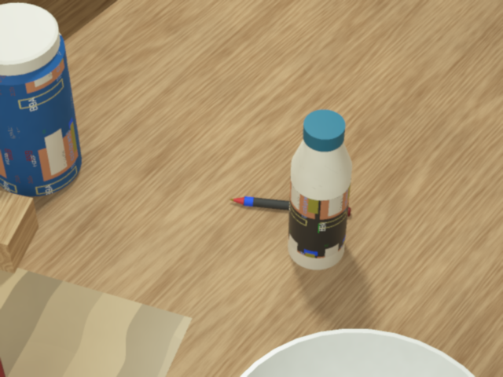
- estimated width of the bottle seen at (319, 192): 0.044 meters
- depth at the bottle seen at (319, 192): 0.891 meters
